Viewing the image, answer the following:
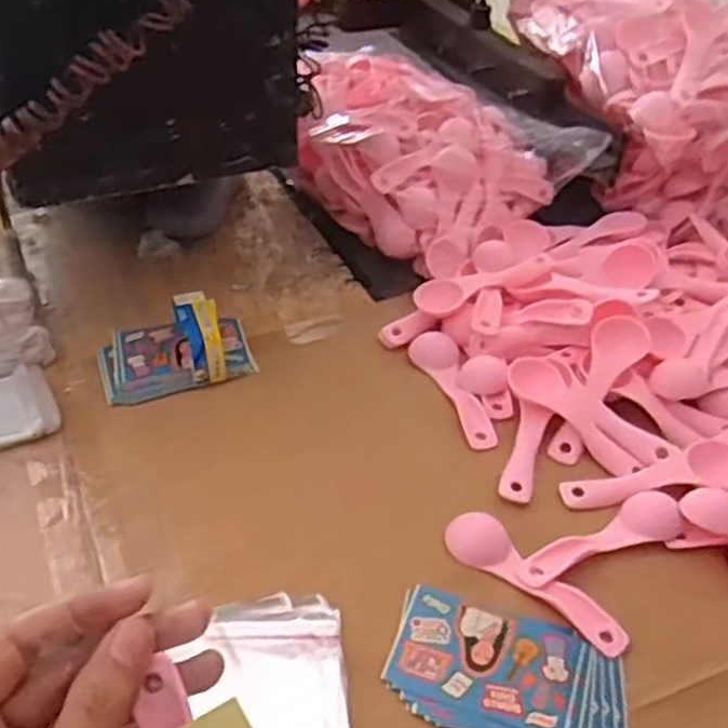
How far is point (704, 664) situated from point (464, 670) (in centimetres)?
12.6

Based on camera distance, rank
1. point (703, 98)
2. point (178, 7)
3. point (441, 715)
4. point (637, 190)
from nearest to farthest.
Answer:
point (441, 715)
point (178, 7)
point (703, 98)
point (637, 190)

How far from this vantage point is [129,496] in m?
0.478

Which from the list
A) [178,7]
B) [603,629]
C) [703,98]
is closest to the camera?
[603,629]

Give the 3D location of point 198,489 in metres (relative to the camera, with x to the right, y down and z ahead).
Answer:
(-0.103, 0.078, 0.483)

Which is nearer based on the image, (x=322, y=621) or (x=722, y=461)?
(x=322, y=621)

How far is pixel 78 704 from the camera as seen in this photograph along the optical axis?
0.795ft

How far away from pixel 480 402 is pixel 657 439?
114 millimetres

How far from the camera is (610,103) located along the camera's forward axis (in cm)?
68.6

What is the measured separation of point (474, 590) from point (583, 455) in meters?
0.131

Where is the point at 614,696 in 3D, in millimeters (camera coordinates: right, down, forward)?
(125, 166, 395)

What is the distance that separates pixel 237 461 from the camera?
49.9cm

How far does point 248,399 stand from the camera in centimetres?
54.2

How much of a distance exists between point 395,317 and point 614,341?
0.163 meters

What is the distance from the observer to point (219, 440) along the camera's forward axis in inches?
20.14

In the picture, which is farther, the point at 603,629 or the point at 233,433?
the point at 233,433

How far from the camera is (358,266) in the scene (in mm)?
689

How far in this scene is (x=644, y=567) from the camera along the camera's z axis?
0.452 m

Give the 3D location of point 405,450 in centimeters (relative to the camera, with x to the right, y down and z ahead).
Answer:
(2.7, 5.7, 51.5)

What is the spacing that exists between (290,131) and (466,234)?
0.171 m

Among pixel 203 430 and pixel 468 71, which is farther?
pixel 468 71

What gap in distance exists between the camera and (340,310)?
0.635 meters

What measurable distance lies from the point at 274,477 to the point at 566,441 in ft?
0.625
